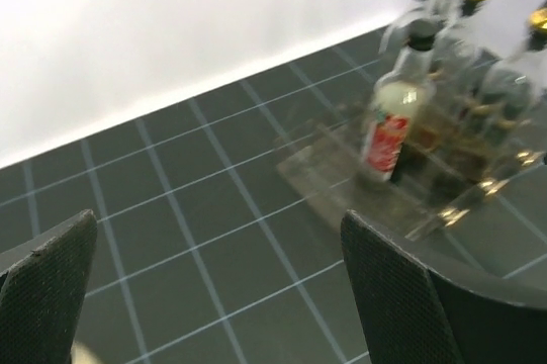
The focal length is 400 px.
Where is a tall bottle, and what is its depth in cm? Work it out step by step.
Pixel: (404, 89)
Endpoints: (374, 87), (419, 110)
Apparent span = sqrt((419 - 374)^2 + (110 - 87)^2) = 51 px
True span: about 5.9 cm
Distance = focal length * true span / apparent span = 400 * 5.9 / 51 = 46.3 cm
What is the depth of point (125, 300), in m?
0.518
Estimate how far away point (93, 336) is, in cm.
49.3
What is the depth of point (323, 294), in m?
0.498
